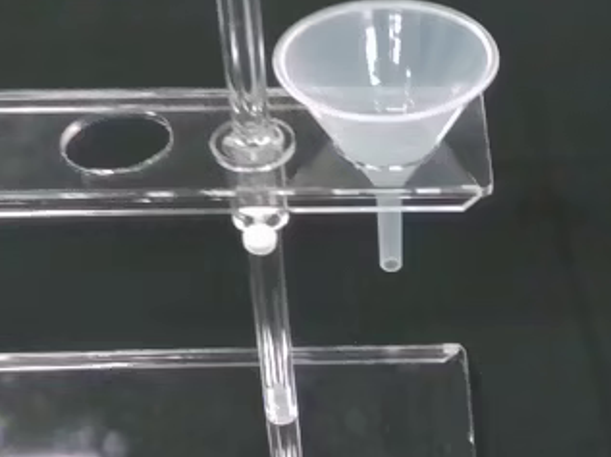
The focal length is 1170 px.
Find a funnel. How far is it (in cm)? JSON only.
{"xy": [388, 91], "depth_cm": 50.0}
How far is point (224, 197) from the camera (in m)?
0.470
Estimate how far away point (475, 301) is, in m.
0.685
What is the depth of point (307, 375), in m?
0.638
